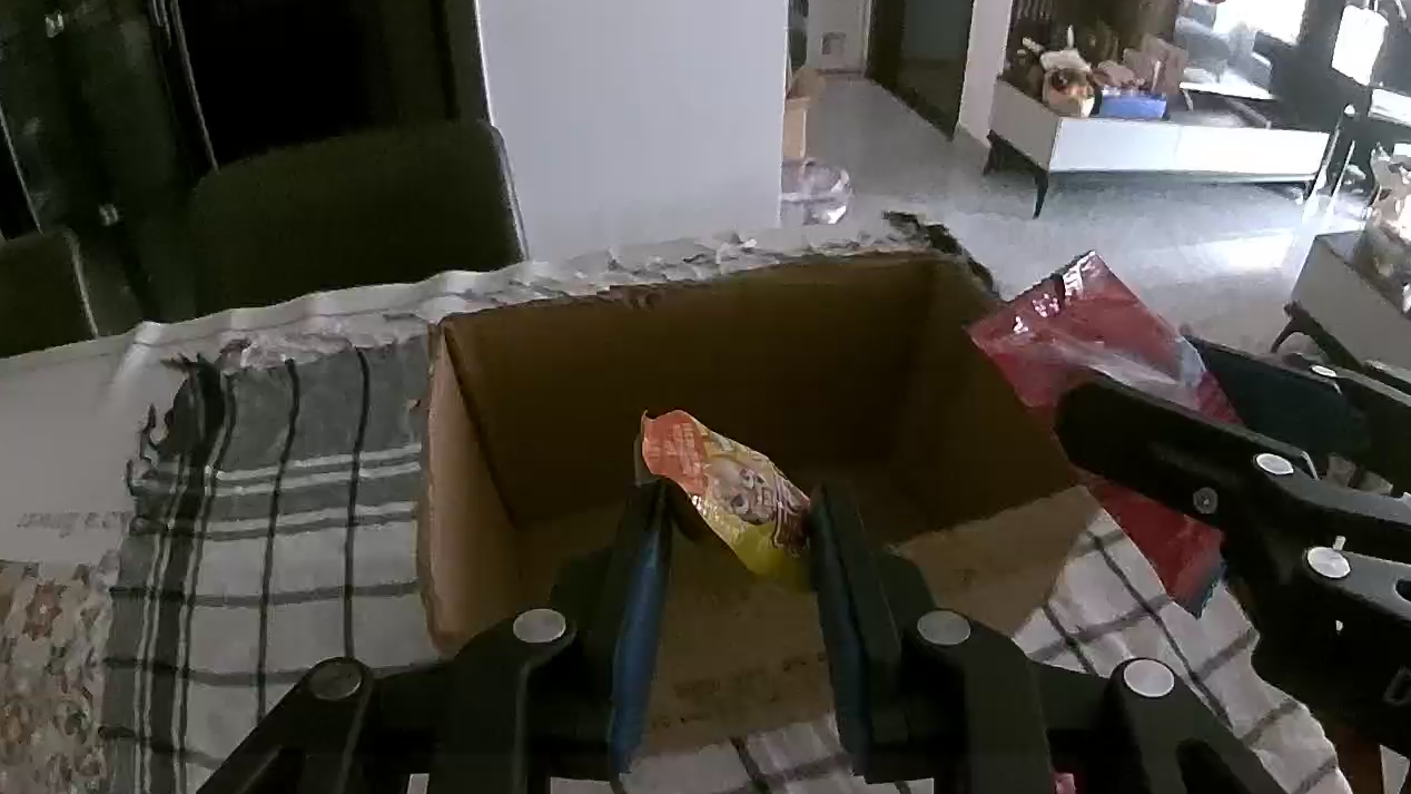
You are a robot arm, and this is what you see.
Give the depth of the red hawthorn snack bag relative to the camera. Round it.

0.13 m.

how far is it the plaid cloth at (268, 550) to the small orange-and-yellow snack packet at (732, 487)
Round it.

0.38 m.

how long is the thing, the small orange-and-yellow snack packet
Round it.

0.03 m.

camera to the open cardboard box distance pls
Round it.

0.32 m.

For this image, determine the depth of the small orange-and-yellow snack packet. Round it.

0.11 m.

